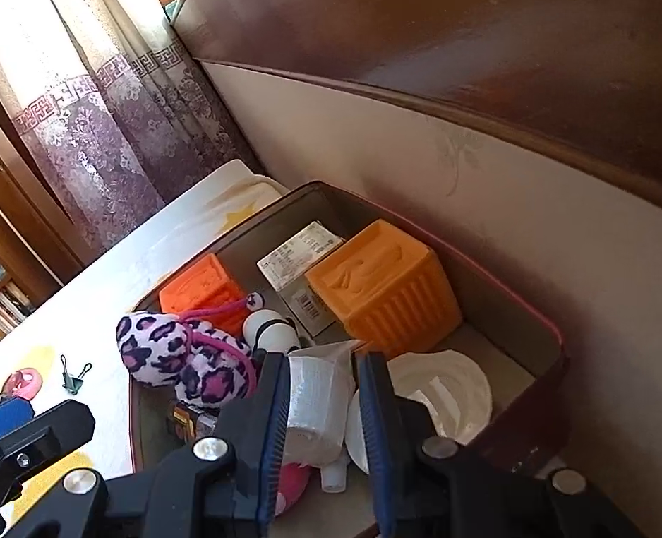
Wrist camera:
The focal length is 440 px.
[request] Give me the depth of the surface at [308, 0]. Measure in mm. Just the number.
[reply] 156
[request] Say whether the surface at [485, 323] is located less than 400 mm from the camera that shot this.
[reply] Yes.
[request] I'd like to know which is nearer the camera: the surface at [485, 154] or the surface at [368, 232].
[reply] surface at [485, 154]
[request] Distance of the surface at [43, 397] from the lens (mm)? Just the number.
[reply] 392
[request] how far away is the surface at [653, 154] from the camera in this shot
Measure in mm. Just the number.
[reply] 62
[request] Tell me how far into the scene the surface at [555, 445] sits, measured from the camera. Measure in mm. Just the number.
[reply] 143
